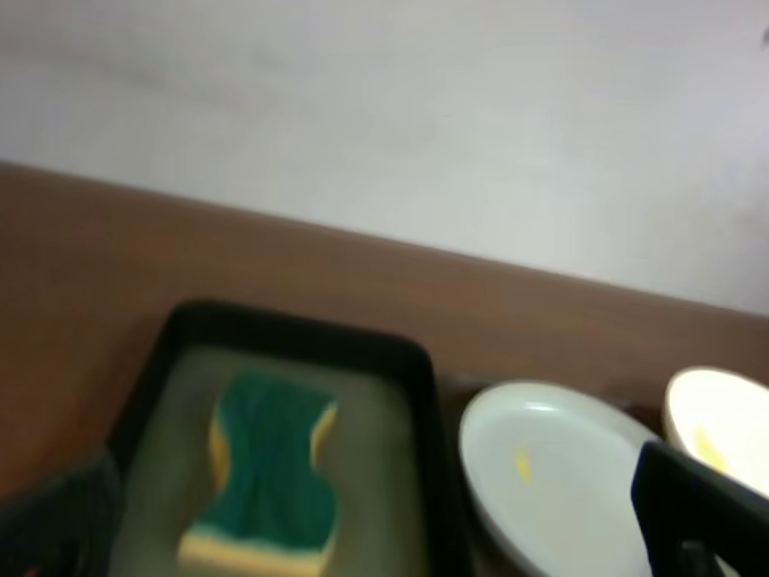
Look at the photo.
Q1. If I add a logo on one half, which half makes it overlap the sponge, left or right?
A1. left

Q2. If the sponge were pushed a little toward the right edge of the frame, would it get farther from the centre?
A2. no

